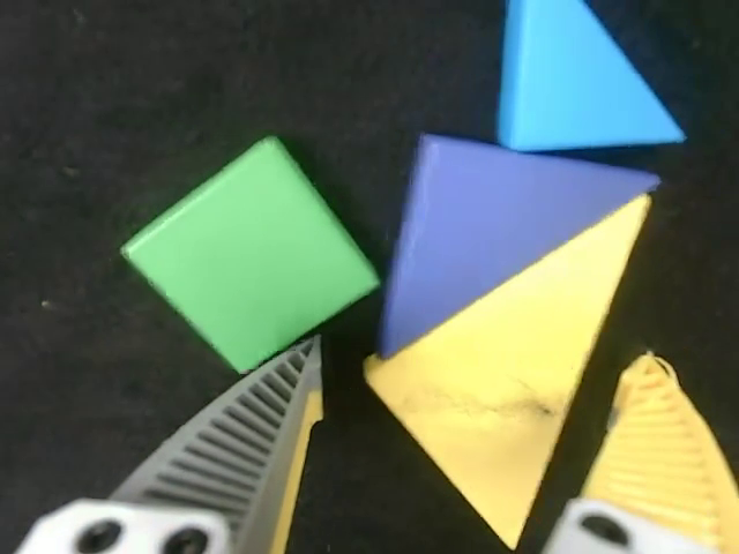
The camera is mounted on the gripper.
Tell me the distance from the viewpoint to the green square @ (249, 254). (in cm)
10.1 cm
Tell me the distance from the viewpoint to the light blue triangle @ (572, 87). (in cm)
9.6 cm
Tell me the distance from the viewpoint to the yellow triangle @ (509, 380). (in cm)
11.4 cm
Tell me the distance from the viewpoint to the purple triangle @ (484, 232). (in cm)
10.5 cm
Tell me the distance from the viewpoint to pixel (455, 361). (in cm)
11.3 cm
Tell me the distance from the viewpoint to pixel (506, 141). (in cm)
10.1 cm
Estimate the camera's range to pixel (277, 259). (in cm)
10.2 cm
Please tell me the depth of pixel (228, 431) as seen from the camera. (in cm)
9.4 cm
